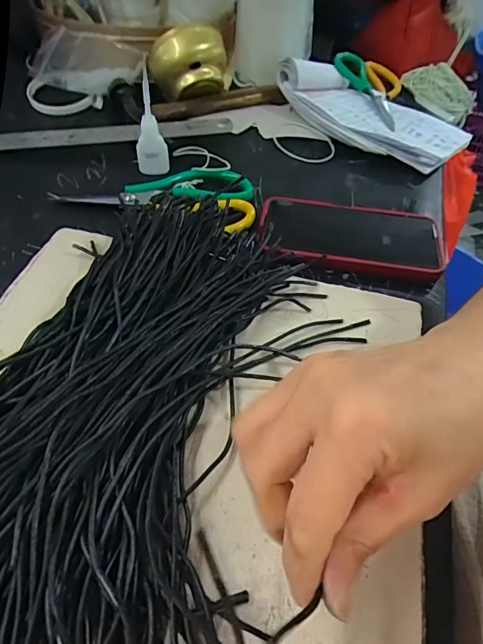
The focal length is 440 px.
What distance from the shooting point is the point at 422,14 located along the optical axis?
4.897 ft

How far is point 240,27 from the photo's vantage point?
598 mm

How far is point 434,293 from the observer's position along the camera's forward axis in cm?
38.4

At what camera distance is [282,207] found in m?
0.43

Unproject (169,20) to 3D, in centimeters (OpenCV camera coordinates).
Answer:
(-10.0, -41.8, 61.5)

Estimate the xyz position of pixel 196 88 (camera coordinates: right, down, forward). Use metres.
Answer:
(-0.054, -0.280, 0.533)

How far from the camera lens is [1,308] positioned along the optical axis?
0.31 m

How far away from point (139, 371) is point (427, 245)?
307 millimetres

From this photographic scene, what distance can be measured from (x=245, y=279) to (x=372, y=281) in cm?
14.1

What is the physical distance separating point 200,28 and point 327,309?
1.287 ft

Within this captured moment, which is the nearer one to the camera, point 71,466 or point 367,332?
point 71,466

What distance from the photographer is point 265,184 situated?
488 millimetres

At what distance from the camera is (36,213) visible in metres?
0.42

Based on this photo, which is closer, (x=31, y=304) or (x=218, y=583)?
(x=218, y=583)

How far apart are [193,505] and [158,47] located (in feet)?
1.68

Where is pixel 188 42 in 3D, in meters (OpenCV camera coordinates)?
(-0.062, -0.329, 0.523)

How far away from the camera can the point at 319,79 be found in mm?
604

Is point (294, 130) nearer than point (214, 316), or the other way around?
point (214, 316)

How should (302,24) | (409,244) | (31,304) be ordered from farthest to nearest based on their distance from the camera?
(302,24)
(409,244)
(31,304)

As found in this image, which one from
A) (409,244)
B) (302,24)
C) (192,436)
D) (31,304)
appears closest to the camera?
(192,436)

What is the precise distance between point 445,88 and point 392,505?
657 mm

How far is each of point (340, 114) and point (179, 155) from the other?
0.21 meters

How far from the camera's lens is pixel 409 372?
0.17m
